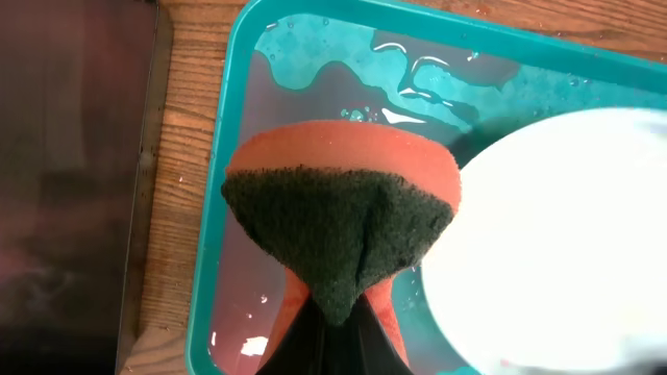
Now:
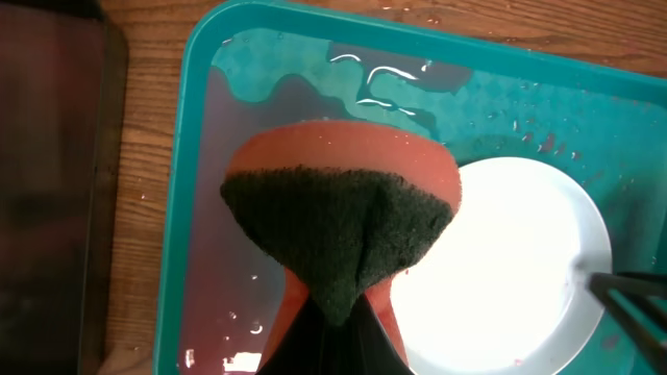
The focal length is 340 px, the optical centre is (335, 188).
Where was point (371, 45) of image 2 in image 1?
[417, 34]
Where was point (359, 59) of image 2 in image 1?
[403, 49]
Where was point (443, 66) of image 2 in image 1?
[489, 58]
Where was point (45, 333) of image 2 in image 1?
[84, 308]
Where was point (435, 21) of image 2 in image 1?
[483, 11]
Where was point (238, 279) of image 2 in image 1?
[270, 266]
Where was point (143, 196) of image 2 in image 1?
[181, 179]
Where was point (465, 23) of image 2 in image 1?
[515, 14]
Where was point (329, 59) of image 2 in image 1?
[373, 48]
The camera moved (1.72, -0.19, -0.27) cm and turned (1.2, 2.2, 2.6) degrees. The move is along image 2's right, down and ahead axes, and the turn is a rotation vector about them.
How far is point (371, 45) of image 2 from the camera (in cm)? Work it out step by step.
Match in image 1: (417, 34)
Lens distortion: small
Corrected for the turn = (417, 34) rotated by (-1.2, -2.2, -2.6) degrees = (396, 41)
Disparity in x = 396 − 371 = 25 px
Pixels from centre = 396 − 335 = 61 px
Depth = (focal length × move right − pixels from centre × move ahead) / disparity = (340 × 1.72 − 61 × (-0.27)) / 25 = (584.8 − (-16.47)) / 25 = 601.27 / 25 = 24.1 cm
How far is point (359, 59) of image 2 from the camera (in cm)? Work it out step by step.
Match in image 1: (403, 49)
Lens distortion: small
Corrected for the turn = (403, 49) rotated by (-1.2, -2.2, -2.6) degrees = (383, 56)
Disparity in x = 383 − 359 = 24 px
Pixels from centre = 383 − 335 = 48 px
Depth = (focal length × move right − pixels from centre × move ahead) / disparity = (340 × 1.72 − 48 × (-0.27)) / 24 = (584.8 − (-12.96)) / 24 = 597.76 / 24 = 24.9 cm
